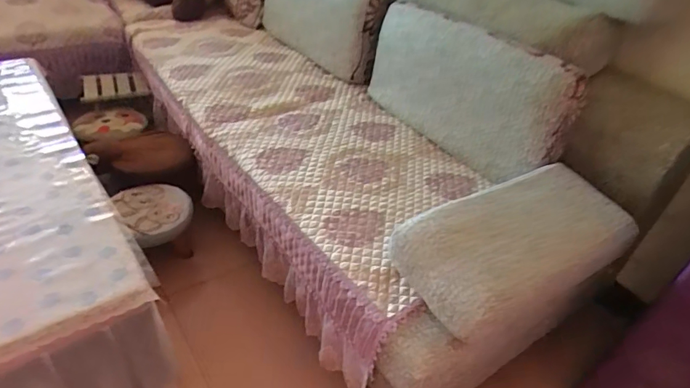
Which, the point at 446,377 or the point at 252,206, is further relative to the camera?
the point at 252,206

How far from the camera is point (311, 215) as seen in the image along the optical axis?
43.60 inches

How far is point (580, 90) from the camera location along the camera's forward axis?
40.33 inches

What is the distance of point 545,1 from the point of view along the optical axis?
45.09 inches

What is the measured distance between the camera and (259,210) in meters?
1.271

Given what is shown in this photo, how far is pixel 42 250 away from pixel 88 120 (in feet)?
3.199

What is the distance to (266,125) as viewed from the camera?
143.7cm

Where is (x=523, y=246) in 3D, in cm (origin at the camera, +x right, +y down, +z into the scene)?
(34.9, 10.3, 87.8)

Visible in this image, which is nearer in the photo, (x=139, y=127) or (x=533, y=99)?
(x=533, y=99)

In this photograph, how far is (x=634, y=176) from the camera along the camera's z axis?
108.7 cm

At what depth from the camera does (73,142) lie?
1.273 m

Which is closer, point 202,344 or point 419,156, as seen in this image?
point 419,156

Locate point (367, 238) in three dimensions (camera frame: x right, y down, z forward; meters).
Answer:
(0.053, 0.103, 1.052)

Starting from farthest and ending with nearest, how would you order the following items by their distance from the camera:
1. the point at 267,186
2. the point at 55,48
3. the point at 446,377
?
the point at 55,48, the point at 267,186, the point at 446,377

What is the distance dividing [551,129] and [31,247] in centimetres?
121.0

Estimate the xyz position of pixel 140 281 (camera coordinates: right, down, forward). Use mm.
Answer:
(-415, 178, 909)

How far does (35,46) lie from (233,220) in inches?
44.16

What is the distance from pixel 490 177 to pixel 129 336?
39.63 inches

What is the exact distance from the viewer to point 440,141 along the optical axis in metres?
1.357

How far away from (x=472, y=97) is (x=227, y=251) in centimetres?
95.5

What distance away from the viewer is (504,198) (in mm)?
981

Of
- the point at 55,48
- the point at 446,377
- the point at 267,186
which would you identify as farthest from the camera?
the point at 55,48

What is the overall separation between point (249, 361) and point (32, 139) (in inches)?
36.29
